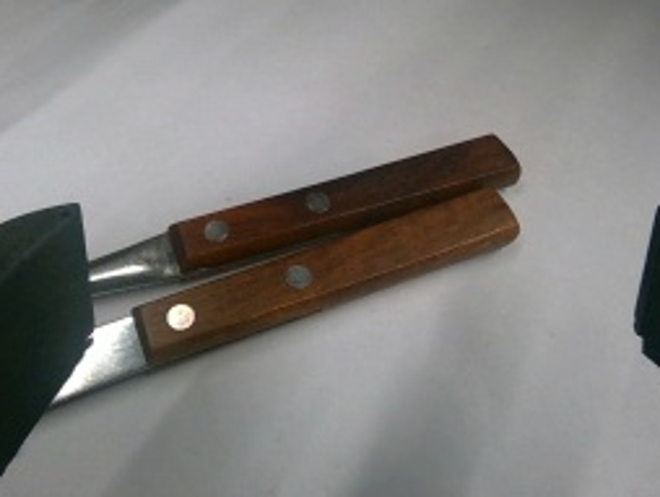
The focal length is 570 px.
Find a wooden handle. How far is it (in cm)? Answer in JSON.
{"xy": [289, 287], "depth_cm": 13.1}
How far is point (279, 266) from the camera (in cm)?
13.3
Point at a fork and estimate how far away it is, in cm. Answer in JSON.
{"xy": [222, 240], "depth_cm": 13.6}
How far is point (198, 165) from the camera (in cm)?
16.2
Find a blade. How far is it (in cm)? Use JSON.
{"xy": [115, 360], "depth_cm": 12.1}
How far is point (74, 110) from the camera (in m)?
0.17
